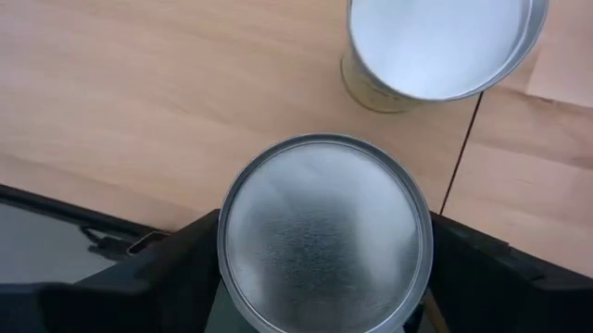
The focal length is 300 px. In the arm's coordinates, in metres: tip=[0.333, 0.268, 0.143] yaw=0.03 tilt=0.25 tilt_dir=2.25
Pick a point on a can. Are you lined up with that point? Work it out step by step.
Can: at (326, 229)
Spot straight below the gripper: (323, 220)
Gap right in the image ≈ 0.001 m
Gap up in the image ≈ 0.000 m
Image right, in the arm's axes = (cos(yaw), sin(yaw)) = (cos(0.03), sin(0.03)) = (1.000, 0.030)
Image up, in the arm's axes = (-sin(yaw), cos(yaw)) = (-0.030, 1.000)
Move = gap right * image right + gap up * image up = 0.001 * (1.000, 0.030) + 0.000 * (-0.030, 1.000) = (0.001, 0.000) m
New position = tip + move = (0.333, 0.268) + (0.001, 0.000) = (0.334, 0.268) m
Distance to move = sqrt(0.001^2 + 0.000^2) = 0.001 m
Lined up (within 0.02 m)? 0.001 < 0.02, so yes
